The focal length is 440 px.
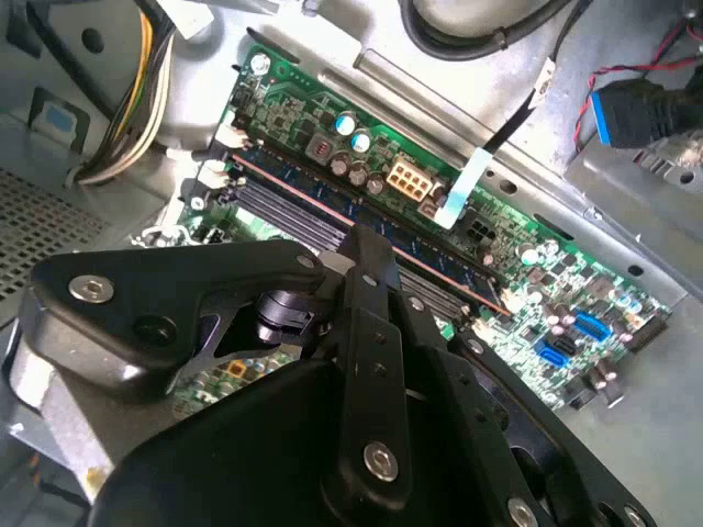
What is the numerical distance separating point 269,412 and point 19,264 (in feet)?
0.51

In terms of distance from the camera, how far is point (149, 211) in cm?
22.8

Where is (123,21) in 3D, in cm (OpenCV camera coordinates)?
(-9.9, -10.6, 18.8)

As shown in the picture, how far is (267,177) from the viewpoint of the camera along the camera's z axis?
0.612ft

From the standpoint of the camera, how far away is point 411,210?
20.6 cm

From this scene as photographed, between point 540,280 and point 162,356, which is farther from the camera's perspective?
point 540,280

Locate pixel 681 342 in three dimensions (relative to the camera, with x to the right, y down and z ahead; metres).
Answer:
(0.165, 0.039, 0.214)

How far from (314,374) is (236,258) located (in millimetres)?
33

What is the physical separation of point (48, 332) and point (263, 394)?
0.03m

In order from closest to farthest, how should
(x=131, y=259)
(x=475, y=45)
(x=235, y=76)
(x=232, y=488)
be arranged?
(x=232, y=488) < (x=131, y=259) < (x=475, y=45) < (x=235, y=76)

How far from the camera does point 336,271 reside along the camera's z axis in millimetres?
127

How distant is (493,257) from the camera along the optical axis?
214 millimetres

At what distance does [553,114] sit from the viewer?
19.8 cm

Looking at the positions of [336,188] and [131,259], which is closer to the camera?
[131,259]

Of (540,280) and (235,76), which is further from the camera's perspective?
(540,280)

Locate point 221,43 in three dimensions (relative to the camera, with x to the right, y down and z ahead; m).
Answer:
(-0.057, -0.096, 0.189)

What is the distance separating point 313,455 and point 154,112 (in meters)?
0.19

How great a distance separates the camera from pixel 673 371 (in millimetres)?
213

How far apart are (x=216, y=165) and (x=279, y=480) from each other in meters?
0.16

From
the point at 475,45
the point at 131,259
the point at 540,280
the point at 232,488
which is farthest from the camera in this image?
the point at 540,280

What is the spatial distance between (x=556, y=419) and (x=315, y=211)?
13.1 centimetres

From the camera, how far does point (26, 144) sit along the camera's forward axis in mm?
218

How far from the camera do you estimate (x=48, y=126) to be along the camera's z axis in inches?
8.37
